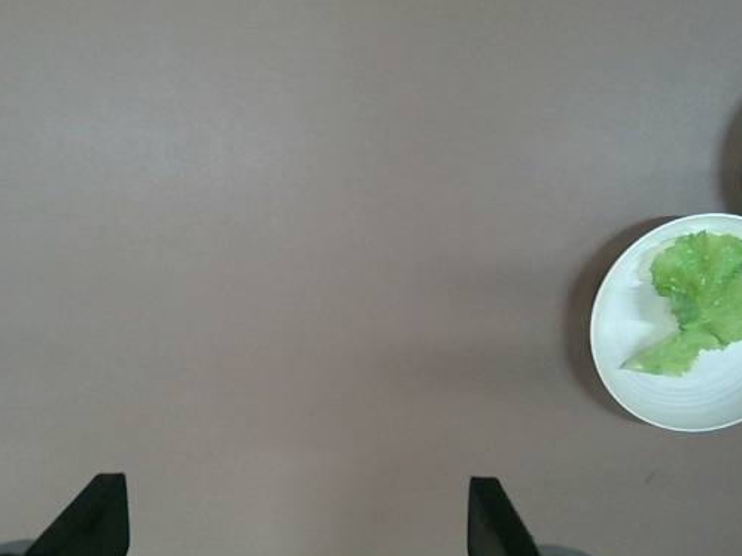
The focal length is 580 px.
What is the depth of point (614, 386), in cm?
59.5
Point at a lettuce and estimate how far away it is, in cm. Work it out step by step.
Location: (711, 285)
Edge pixels: (686, 371), (724, 235)
Size in the image = sqrt((724 - 686)**2 + (371 - 235)**2) = 141 px
Physical size ~ 14.5 cm
Depth = focal length * physical size / size in the image = 580 * 14.5 / 141 = 59.6 cm
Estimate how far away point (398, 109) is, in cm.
57.8
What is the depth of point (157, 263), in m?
0.611
